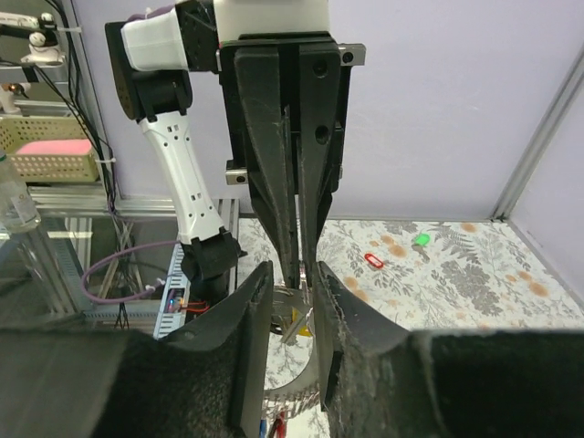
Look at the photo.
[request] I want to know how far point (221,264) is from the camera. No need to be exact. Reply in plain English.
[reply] Somewhere near 23 inches.
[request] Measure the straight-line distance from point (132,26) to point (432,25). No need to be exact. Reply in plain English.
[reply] They're about 22 inches apart.
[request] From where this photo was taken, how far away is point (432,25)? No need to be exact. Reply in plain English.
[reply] I'd estimate 27 inches.
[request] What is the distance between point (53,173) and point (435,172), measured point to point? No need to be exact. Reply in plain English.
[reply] They're about 38 inches apart.
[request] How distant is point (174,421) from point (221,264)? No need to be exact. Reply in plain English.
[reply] 21 inches
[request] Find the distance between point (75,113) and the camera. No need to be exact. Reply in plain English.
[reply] Point (75,113) sits about 28 inches away.
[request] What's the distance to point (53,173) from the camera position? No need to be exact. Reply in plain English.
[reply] 35 inches from the camera.
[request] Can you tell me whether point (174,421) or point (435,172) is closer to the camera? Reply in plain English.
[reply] Point (174,421), by the look of it.
